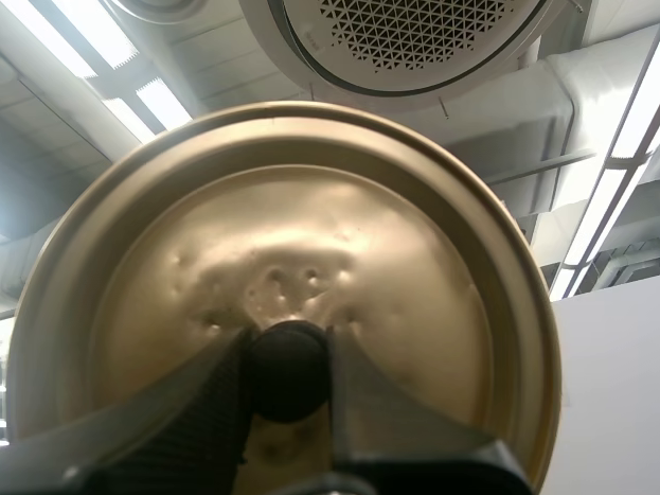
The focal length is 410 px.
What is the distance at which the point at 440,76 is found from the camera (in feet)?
4.24

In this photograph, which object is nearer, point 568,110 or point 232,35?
point 568,110

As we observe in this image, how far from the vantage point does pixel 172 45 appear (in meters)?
2.08

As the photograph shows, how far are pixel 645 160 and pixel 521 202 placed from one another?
1.863 ft

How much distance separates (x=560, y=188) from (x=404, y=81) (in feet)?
3.95

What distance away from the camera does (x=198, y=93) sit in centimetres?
231.9

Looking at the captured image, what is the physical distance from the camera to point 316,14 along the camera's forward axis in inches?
44.60

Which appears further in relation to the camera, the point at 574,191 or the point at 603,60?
the point at 574,191

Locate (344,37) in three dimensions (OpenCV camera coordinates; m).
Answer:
(0.043, -0.604, 1.179)

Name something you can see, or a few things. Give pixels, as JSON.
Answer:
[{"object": "golden lid", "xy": [313, 240]}]

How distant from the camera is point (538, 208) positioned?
2163mm

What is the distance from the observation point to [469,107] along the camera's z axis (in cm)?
167.1

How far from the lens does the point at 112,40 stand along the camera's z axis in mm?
1148

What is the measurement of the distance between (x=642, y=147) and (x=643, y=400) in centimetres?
164.8

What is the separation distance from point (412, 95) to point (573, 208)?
156.8 centimetres

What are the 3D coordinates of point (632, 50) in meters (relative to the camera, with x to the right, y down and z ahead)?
(1.268, -0.826, 1.680)

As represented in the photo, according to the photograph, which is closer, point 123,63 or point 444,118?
point 123,63

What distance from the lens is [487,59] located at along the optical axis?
1.27 m
